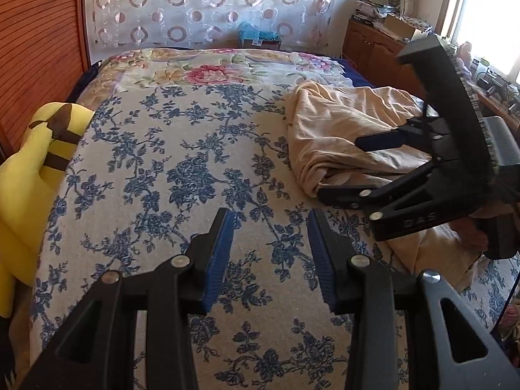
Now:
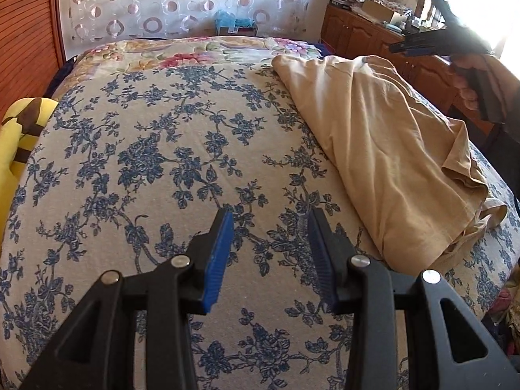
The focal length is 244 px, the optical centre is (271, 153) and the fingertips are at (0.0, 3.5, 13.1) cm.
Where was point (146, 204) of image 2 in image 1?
[200, 223]
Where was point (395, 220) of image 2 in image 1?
[427, 247]
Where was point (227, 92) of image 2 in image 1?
[268, 115]
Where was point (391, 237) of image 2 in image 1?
[423, 261]
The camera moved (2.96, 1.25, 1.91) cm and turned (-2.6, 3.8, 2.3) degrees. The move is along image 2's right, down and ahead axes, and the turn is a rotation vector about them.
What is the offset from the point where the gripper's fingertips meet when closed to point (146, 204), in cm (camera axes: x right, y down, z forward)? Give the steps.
In image 1: (200, 223)
Lens distortion: too large to triangulate
Depth: about 17.4 cm
Right of the camera: about -10.1 cm
Down from the camera: about 4.1 cm
Offset = (right, down, depth) - fingertips = (-10.1, 4.1, 17.4) - (0.0, 3.5, 13.1) = (-10.1, 0.6, 4.3) cm
Between the fingers? no
